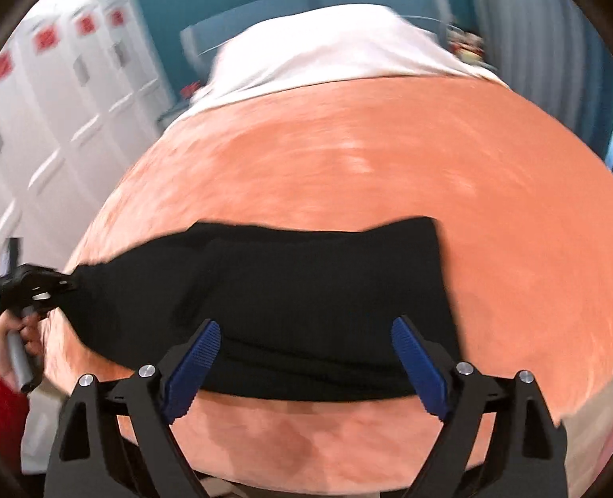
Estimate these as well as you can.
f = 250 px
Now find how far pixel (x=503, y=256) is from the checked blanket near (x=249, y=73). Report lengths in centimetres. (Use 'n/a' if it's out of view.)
n/a
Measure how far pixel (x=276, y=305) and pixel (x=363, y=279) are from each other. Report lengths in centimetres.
They're about 9.6cm apart.
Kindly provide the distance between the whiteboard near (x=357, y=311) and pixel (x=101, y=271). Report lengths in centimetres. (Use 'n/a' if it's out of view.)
n/a
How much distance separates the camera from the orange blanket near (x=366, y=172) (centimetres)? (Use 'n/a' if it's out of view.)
Roughly 40.1cm.
